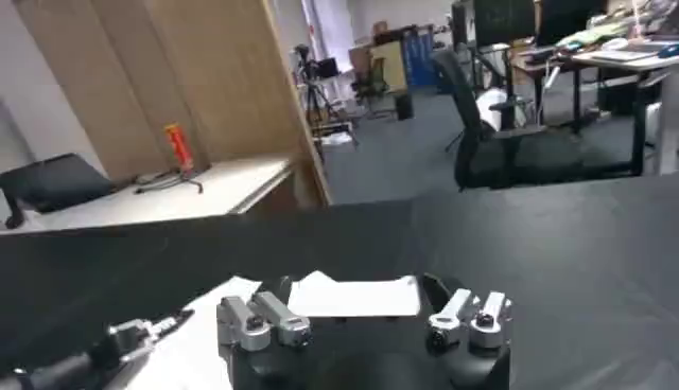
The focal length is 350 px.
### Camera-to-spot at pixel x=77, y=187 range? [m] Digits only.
1.51

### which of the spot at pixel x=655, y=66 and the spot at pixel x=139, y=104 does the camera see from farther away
spot at pixel x=139, y=104

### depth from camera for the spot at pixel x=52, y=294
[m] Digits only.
0.71

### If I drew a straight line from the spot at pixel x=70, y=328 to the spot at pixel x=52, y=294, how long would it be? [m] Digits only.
0.21

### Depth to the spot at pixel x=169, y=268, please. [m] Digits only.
0.68

